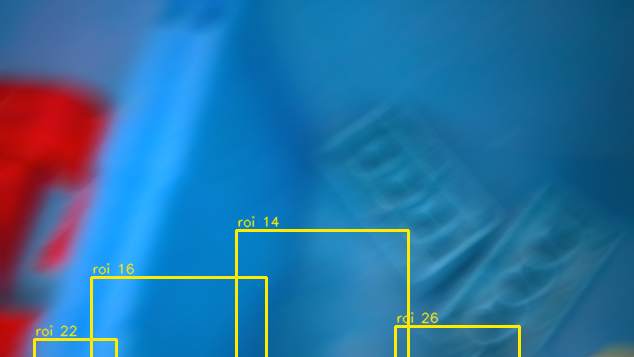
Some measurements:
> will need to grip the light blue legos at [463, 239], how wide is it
3.3 cm
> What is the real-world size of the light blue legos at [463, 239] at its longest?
6.6 cm
